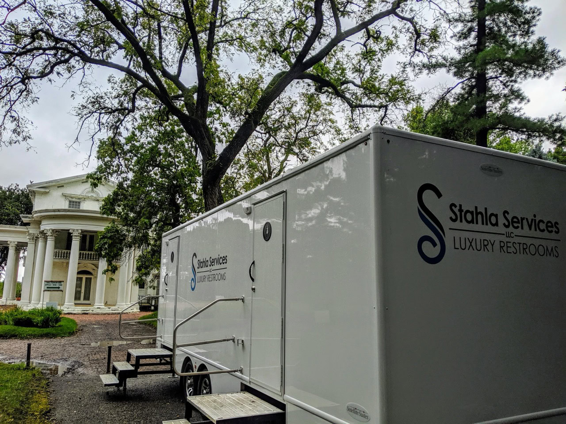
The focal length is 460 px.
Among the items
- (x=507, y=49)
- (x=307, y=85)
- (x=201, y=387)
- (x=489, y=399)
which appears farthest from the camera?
(x=307, y=85)

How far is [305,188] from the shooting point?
414 cm

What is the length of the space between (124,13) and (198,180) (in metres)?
7.23

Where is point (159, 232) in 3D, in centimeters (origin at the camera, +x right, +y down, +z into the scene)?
(-500, 85, 1861)

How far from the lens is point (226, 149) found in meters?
14.0

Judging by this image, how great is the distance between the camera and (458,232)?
3.40 m

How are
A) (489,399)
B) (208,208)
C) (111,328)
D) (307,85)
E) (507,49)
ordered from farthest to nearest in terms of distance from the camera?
1. (111,328)
2. (307,85)
3. (208,208)
4. (507,49)
5. (489,399)

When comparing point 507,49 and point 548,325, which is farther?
point 507,49

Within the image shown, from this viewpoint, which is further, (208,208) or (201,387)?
(208,208)

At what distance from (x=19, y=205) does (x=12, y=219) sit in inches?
76.3

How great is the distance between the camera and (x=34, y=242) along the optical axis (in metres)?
36.3

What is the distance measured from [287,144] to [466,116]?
7.38 m

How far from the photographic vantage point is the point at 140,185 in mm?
18188

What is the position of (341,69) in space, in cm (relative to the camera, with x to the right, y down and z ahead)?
(212, -520, 1669)

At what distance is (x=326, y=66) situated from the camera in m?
16.8

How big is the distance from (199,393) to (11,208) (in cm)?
4763

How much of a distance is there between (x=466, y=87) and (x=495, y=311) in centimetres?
1101

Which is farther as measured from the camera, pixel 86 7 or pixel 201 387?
pixel 86 7

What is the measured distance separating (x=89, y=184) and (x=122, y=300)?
1052 centimetres

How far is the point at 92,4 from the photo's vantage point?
14195mm

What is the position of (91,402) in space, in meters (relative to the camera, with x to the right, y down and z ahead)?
(-3.57, 3.56, 8.55)

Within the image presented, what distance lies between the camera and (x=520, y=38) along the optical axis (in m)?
12.3

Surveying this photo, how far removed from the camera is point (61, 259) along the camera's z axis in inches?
1438
